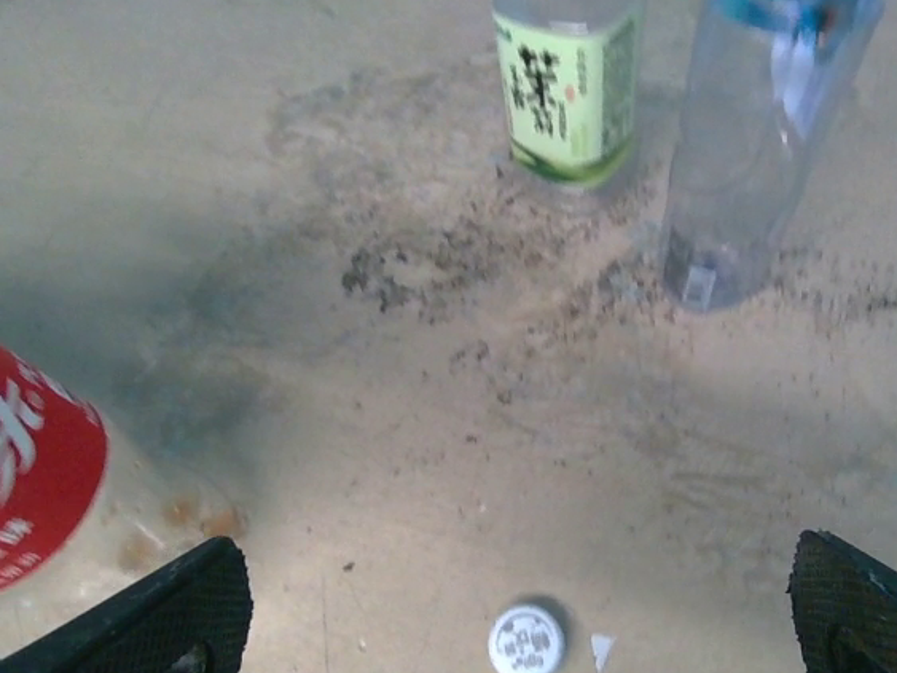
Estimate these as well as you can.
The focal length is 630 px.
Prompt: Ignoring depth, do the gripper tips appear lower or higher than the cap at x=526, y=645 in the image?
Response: higher

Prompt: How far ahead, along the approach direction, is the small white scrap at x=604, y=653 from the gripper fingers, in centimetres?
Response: 9.6 cm

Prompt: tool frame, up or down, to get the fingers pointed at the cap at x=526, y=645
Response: down

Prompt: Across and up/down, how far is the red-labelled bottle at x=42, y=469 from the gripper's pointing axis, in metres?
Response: 0.130 m to the left; 0.033 m down

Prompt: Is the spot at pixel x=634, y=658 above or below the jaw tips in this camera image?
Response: below

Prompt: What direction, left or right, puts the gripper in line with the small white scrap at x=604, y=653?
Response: right

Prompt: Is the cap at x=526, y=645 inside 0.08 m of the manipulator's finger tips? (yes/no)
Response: no

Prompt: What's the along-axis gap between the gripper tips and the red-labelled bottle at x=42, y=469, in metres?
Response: 0.063 m

